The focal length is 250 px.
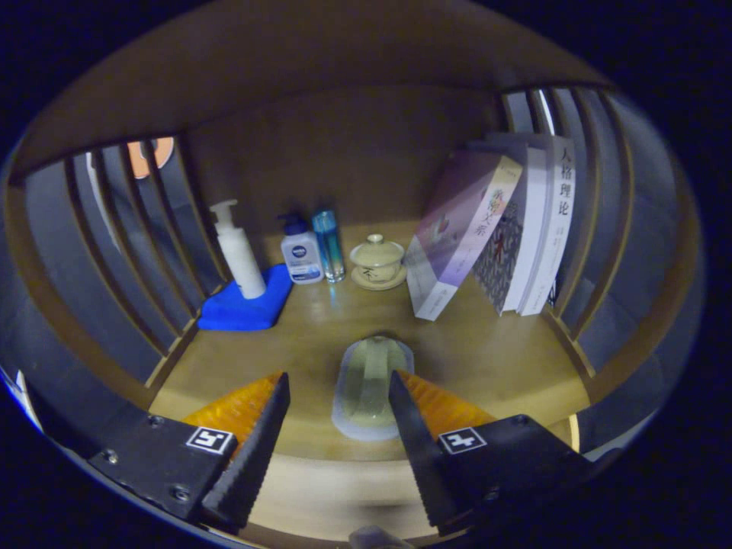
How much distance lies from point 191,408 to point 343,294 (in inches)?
11.44

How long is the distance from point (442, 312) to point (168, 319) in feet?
1.265

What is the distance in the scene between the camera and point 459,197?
26.9 cm

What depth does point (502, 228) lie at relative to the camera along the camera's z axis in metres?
0.273

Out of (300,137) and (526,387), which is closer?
(526,387)

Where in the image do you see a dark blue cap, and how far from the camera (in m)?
(294, 227), 0.350 m

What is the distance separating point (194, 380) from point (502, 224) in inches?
17.82

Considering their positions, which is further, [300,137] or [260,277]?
[260,277]

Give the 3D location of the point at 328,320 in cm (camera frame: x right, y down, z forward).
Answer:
(-5.1, 7.2, 32.8)

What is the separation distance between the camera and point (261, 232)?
1.289ft

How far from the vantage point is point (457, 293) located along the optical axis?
351 millimetres

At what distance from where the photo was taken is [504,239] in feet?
0.894

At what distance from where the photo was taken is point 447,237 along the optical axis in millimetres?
279

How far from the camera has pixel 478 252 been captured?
248 millimetres

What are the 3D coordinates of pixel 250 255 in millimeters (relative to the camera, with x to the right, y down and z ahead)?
(-178, -35, 350)

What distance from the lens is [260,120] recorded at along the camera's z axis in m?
0.274

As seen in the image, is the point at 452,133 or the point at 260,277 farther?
the point at 260,277

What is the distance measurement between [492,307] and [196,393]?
0.413 metres
